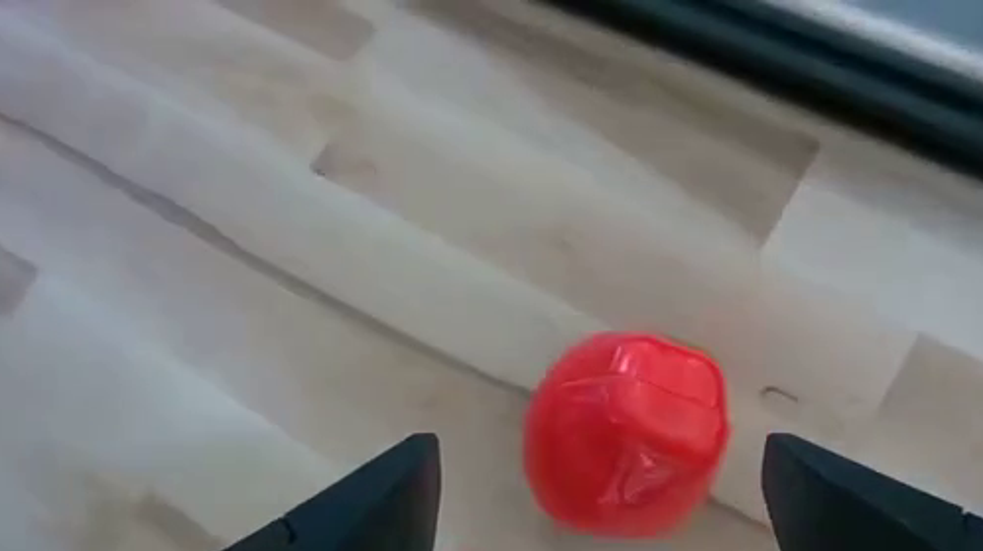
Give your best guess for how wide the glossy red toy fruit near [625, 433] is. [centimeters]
5.3

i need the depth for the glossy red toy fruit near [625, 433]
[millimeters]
160

